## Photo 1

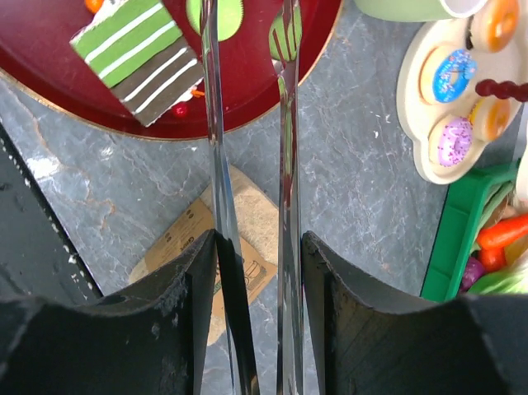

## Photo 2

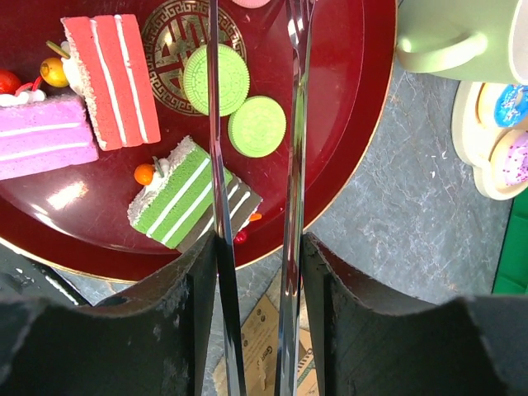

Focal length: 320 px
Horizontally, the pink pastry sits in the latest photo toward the left.
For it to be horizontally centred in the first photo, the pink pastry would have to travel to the left.
